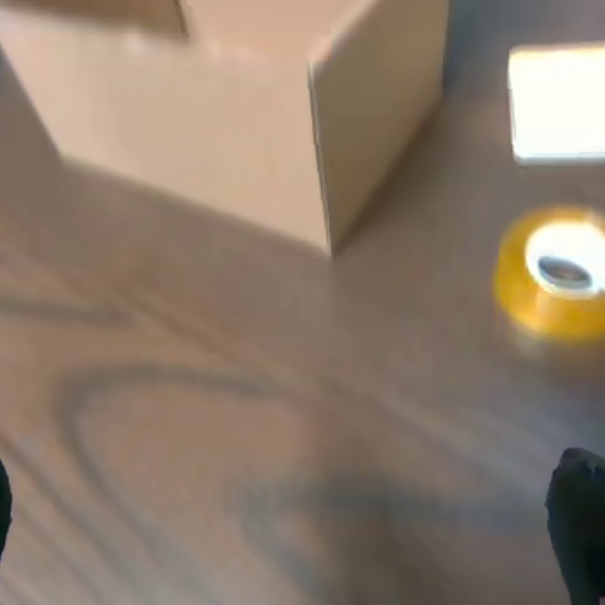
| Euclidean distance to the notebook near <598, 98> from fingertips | 11.5 inches. |
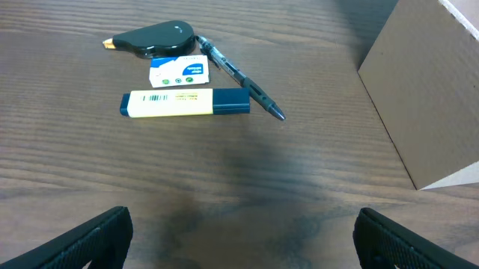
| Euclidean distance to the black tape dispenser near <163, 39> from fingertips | 8.7 inches. |
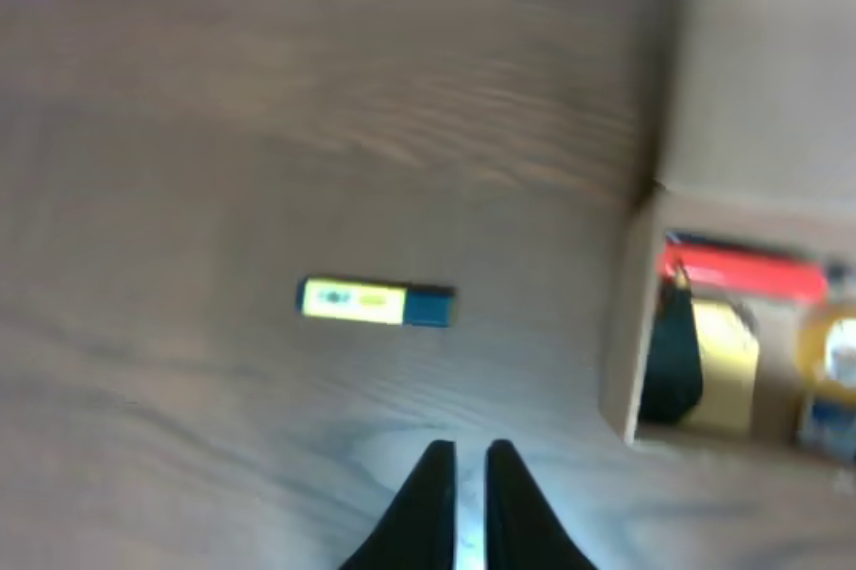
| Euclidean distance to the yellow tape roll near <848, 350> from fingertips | 13.7 inches. |
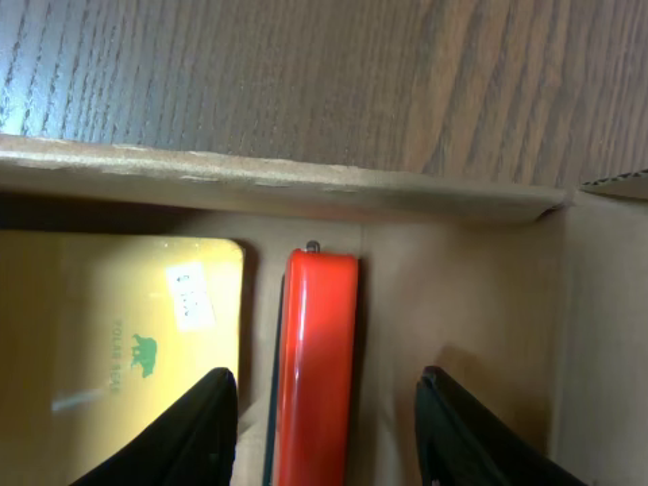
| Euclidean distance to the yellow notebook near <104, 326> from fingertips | 3.3 inches. |
